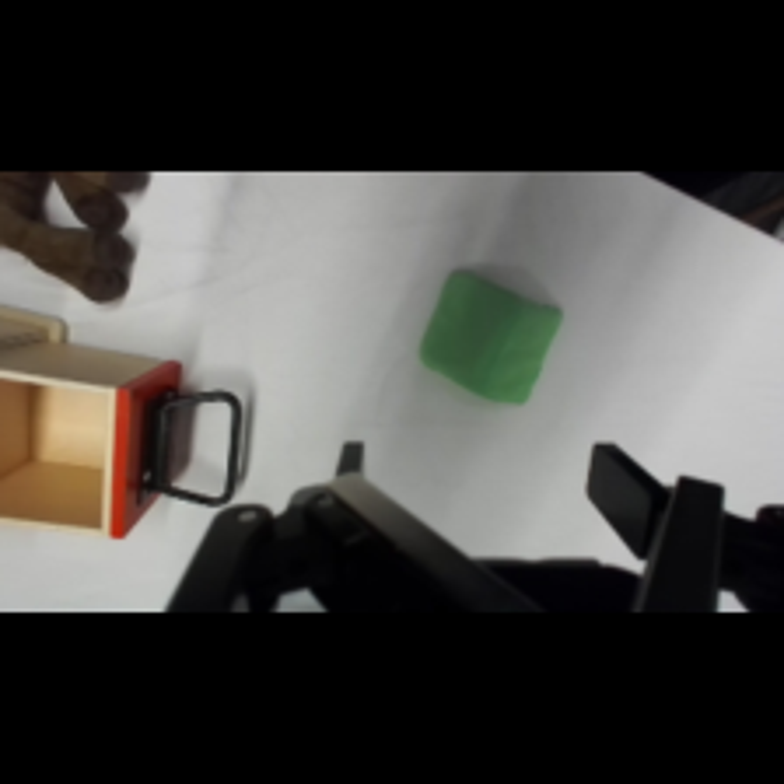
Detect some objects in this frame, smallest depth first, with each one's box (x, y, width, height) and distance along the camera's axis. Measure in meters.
- green cloth: [420, 273, 144, 129], 0.314 m
- wooden drawer: [0, 308, 182, 231], 0.366 m

